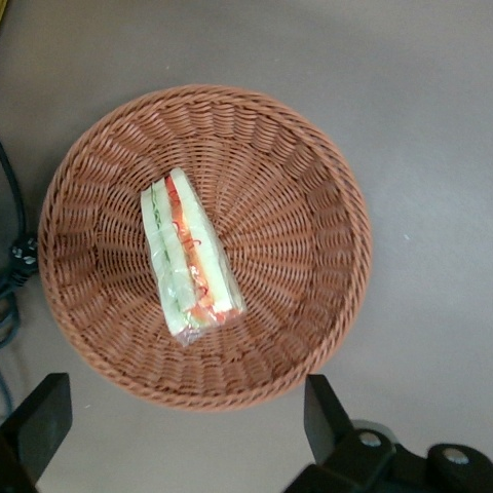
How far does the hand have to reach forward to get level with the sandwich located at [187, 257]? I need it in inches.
5.7
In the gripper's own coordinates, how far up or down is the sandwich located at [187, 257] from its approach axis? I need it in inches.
up: 1.0
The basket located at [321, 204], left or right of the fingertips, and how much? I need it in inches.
right: 4.2
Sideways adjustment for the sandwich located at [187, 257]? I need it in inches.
left: 0.5
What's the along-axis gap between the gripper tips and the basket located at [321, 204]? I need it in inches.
8.4
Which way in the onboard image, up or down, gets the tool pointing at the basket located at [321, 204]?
up
